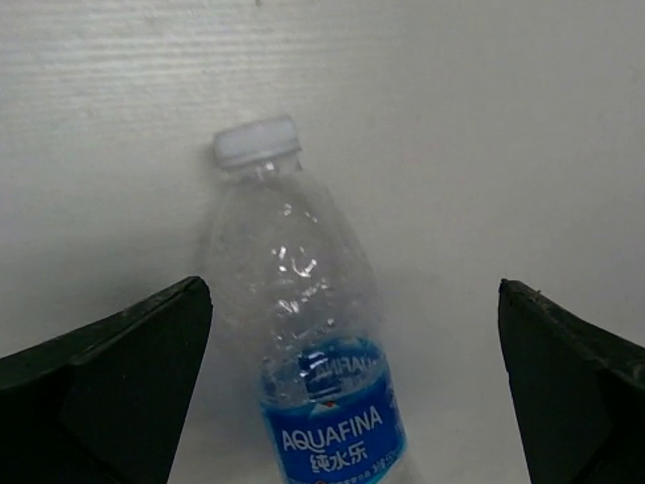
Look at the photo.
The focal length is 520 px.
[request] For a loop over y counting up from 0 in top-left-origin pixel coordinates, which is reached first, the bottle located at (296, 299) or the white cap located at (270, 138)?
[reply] the white cap
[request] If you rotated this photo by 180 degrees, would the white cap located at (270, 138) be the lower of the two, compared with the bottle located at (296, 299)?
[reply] yes
